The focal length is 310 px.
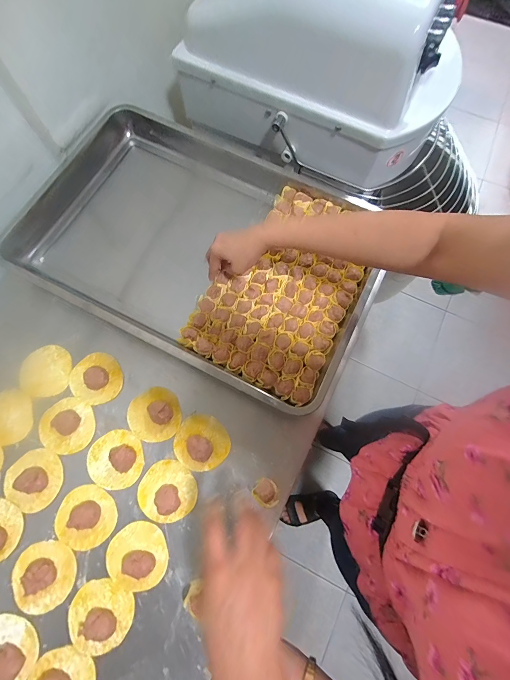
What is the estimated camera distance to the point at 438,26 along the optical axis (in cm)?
49.2

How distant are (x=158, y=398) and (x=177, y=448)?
8.4 centimetres

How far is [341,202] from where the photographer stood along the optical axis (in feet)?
1.807

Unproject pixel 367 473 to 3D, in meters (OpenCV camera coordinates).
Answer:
(0.138, 0.164, 0.382)

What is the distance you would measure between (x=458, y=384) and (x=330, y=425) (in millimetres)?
573

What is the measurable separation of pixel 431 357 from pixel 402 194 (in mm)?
873

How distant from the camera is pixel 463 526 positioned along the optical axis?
0.199 m

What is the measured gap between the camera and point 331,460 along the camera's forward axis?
1.187 m

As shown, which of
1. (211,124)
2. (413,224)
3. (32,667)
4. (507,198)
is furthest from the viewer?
(507,198)

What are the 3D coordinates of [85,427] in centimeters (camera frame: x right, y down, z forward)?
(-25.9, 13.4, 47.6)

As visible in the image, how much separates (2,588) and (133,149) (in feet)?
2.482

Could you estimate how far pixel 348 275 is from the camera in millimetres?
528

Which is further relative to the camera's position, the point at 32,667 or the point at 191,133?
the point at 191,133

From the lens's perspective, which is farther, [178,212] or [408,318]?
[408,318]

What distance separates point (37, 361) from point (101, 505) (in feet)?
0.812

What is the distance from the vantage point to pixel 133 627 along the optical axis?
1.335 ft

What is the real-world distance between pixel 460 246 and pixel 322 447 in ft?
3.378

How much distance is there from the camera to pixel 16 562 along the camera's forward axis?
0.423m

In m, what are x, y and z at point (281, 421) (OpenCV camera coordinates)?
(0.042, 0.128, 0.489)

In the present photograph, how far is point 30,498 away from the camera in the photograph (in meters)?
0.447

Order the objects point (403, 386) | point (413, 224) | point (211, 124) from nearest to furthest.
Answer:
point (413, 224), point (211, 124), point (403, 386)

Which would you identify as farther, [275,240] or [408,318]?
[408,318]

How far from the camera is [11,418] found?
0.482 metres
